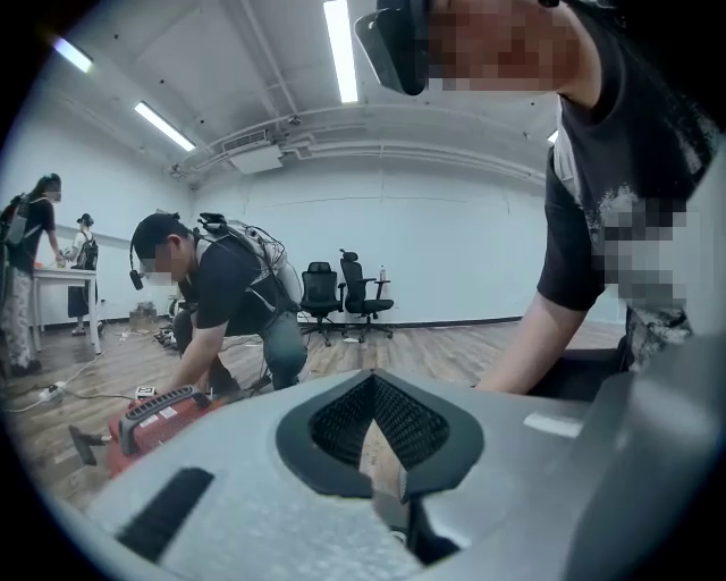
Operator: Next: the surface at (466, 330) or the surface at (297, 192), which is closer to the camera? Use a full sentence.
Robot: The nearer to the camera, of the surface at (466, 330) and the surface at (297, 192), is the surface at (466, 330).
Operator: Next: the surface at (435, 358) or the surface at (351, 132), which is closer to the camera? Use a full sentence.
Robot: The nearer to the camera, of the surface at (435, 358) and the surface at (351, 132), is the surface at (435, 358).
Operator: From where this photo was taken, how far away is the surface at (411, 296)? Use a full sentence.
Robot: As far as I can tell, the surface at (411, 296) is 2.56 m from the camera.
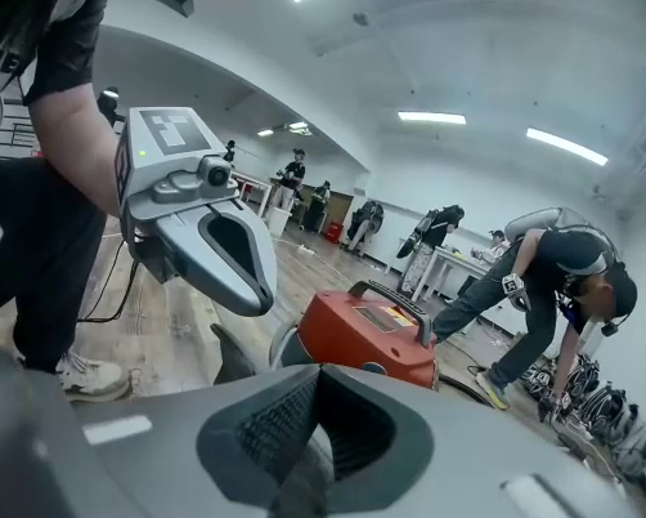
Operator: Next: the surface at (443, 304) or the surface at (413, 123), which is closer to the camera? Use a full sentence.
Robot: The nearer to the camera, of the surface at (443, 304) and the surface at (413, 123), is the surface at (443, 304).
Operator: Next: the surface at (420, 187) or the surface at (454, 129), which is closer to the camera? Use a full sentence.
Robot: The nearer to the camera, of the surface at (420, 187) and the surface at (454, 129), is the surface at (454, 129).
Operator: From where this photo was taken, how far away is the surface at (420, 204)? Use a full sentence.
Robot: As far as I can tell, the surface at (420, 204) is 3.91 m from the camera.
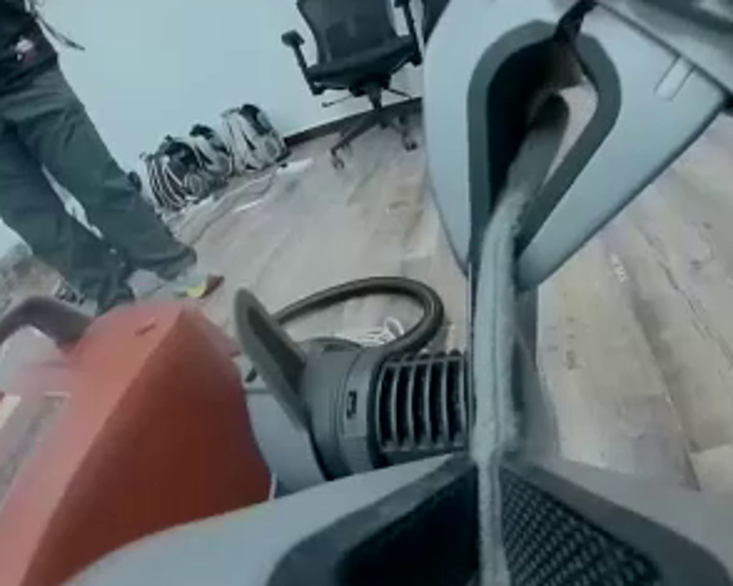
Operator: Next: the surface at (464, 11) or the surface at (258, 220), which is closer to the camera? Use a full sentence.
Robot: The nearer to the camera, of the surface at (464, 11) and the surface at (258, 220), is the surface at (464, 11).
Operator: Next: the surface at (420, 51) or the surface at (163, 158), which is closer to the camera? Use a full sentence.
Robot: The nearer to the camera, of the surface at (420, 51) and the surface at (163, 158), is the surface at (420, 51).
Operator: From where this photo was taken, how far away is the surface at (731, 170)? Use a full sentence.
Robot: As far as I can tell, the surface at (731, 170) is 0.67 m from the camera.
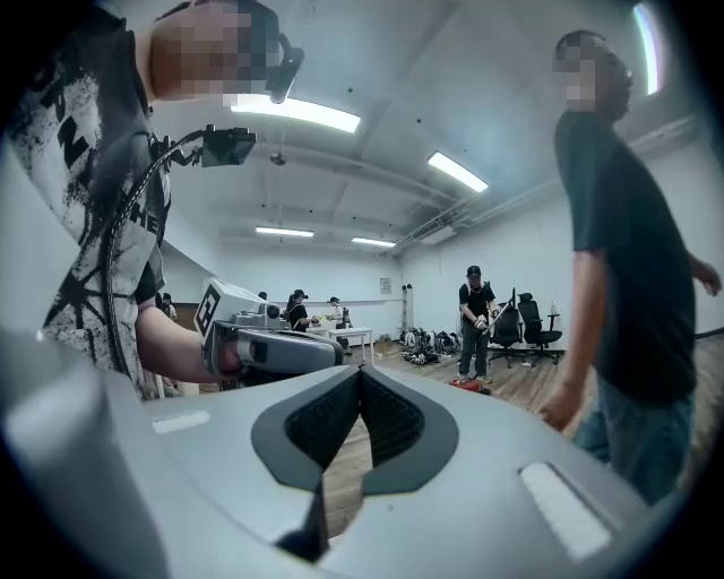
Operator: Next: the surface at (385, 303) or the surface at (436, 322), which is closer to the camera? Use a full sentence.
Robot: The nearer to the camera, of the surface at (385, 303) and the surface at (436, 322), is the surface at (436, 322).
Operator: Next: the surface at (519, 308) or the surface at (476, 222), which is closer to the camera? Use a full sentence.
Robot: The nearer to the camera, of the surface at (519, 308) and the surface at (476, 222), is the surface at (519, 308).
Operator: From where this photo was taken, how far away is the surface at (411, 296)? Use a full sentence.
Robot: As far as I can tell, the surface at (411, 296) is 5.46 m from the camera.
